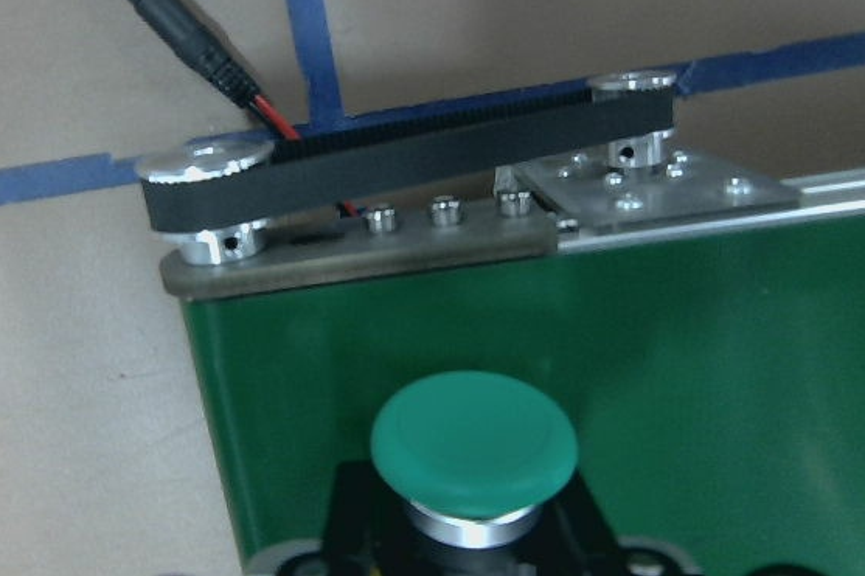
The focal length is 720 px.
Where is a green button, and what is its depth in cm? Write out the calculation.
Pixel: (472, 444)
Edges: (371, 445), (575, 445)
Size in pixels = 575 - 371 = 204 px
Real size ≈ 3.8 cm
Distance from the camera = focal length · real size / size in pixels = 720 · 3.8 / 204 = 13.4 cm
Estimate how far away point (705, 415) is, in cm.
16.7
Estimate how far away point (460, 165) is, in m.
0.154
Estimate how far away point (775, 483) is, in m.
0.175
